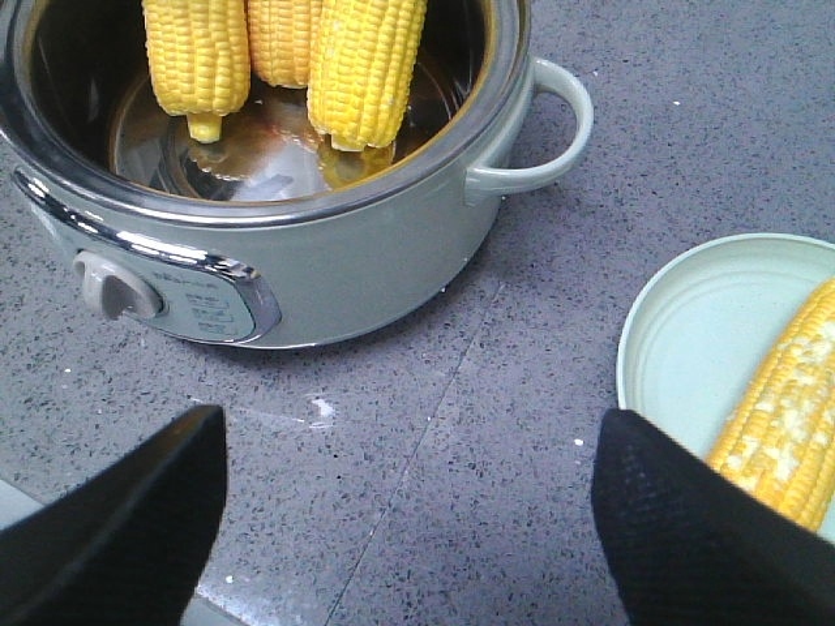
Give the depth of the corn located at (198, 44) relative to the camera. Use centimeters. Looks like 30.6 cm.
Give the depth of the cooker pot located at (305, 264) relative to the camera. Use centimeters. Looks like 25.9 cm.
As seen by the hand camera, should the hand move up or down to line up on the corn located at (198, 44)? Shift up.
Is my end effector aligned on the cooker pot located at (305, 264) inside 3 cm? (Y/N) N
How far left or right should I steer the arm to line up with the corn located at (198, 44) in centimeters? Probably 10.2 cm to the left.
